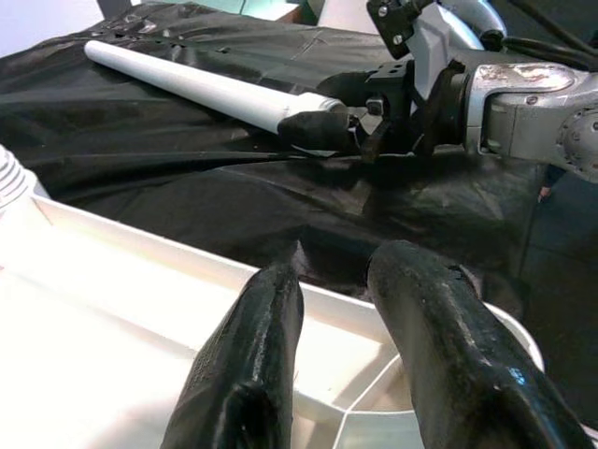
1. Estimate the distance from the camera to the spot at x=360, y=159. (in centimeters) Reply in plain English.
Approximately 30.6 cm.
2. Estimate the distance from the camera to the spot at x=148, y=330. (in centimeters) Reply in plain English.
Approximately 19.9 cm.
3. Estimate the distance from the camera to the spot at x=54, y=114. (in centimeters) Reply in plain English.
Approximately 34.5 cm.
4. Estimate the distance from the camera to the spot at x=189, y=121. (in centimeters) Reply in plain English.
Approximately 34.2 cm.
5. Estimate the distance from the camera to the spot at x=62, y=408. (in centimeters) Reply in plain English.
Approximately 18.4 cm.
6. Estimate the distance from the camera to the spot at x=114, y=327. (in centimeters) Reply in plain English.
Approximately 20.7 cm.
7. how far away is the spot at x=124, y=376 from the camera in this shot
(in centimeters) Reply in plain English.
It's about 19.2 cm away.
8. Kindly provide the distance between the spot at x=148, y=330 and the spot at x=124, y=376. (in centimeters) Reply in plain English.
About 2.4 cm, straight-line.
